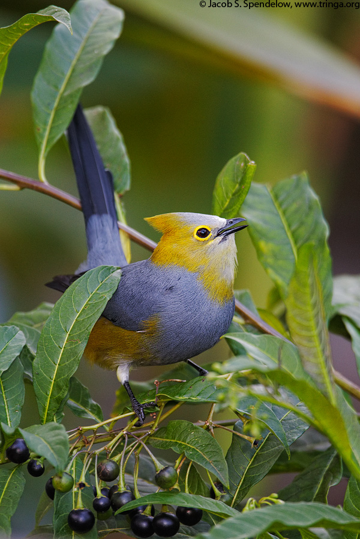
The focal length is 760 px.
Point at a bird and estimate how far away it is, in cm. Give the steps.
Pixel: (157, 283)
Endpoints: (80, 106), (200, 374)
Size in pixels = √((200 - 80)² + (374 - 106)²) = 294 px
Actual size ≈ 17.3 cm
Distance = focal length × actual size / size in pixels = 760 × 17.3 / 294 = 44.7 cm
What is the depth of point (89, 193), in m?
0.509
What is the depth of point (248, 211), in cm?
47.8
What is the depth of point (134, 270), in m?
0.452
